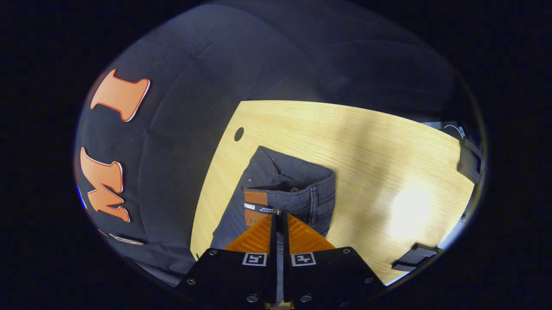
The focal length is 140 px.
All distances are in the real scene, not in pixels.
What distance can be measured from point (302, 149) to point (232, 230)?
0.314 meters

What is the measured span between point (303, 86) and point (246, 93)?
10.61 inches

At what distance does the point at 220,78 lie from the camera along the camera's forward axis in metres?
0.431

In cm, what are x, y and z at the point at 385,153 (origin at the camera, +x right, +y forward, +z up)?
(17.3, 17.1, 0.8)

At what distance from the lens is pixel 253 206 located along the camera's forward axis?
0.545 ft

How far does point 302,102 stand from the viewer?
0.327m

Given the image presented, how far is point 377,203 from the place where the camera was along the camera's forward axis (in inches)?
6.19

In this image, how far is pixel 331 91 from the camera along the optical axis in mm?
584

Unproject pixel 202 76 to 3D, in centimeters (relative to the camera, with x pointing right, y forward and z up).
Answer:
(-27.9, 37.8, 34.9)

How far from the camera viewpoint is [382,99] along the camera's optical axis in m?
0.580

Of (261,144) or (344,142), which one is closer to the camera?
(344,142)

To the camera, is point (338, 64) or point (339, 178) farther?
point (338, 64)

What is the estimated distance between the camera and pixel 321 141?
0.841 ft

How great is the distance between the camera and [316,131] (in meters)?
0.272

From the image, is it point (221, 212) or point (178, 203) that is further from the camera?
point (178, 203)

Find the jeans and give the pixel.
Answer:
(280, 189)

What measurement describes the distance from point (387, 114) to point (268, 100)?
0.362m

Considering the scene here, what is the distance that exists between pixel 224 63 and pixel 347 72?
0.571 m
